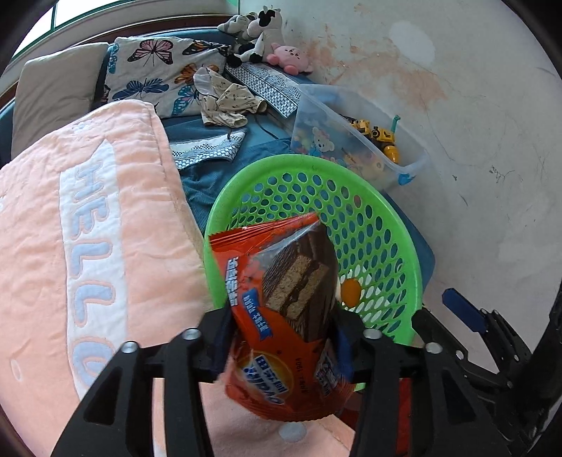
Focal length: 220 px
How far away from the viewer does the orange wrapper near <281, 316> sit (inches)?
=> 3.3 inches
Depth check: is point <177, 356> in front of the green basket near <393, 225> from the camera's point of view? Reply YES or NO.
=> YES
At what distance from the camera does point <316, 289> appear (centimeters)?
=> 8.8 centimeters
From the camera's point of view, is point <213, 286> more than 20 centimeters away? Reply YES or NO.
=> NO
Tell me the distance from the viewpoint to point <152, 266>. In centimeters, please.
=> 16.1 centimeters
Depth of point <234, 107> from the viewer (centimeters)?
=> 76.1 centimeters
